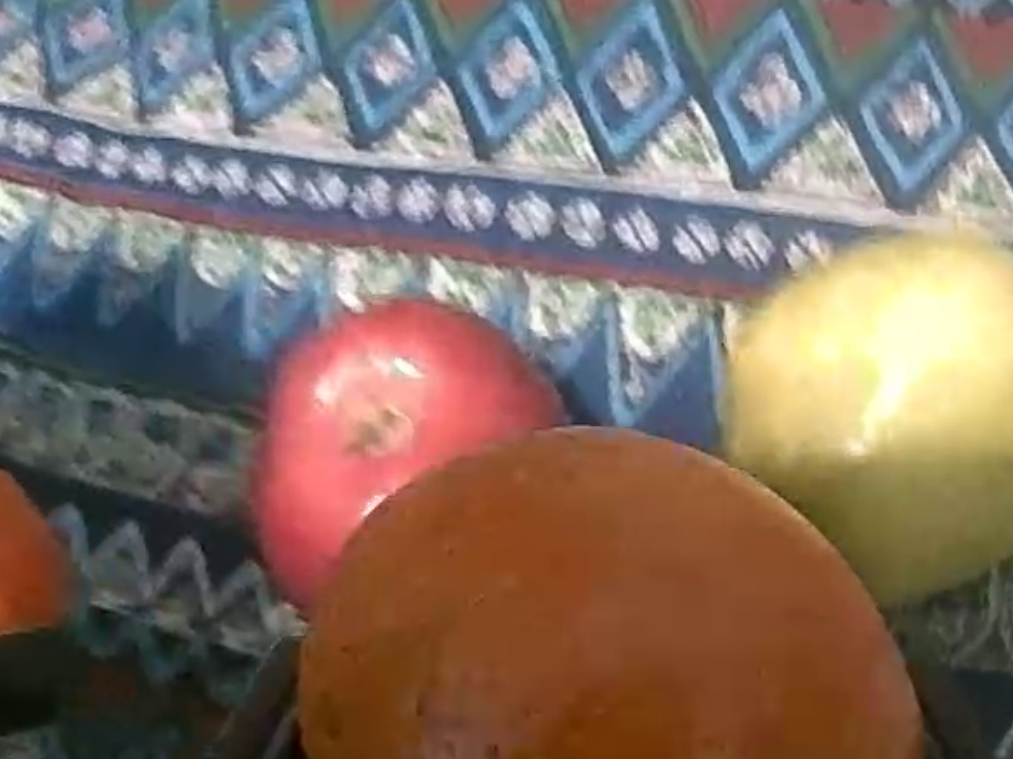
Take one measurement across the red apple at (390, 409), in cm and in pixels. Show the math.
Actual span ~ 5.9 cm
Edge pixels: (253, 511), (498, 330)
Span in the image = sqrt((498 - 253)**2 + (511 - 330)**2) = 305 px
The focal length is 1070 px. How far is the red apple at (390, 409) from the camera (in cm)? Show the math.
Depth = focal length * actual span / span in the image = 1070 * 5.9 / 305 = 20.7 cm
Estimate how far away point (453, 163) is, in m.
0.280
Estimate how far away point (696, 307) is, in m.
0.256
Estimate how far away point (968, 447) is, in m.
0.178
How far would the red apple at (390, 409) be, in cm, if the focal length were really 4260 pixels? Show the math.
Depth = focal length * actual span / span in the image = 4260 * 5.9 / 305 = 82.4 cm
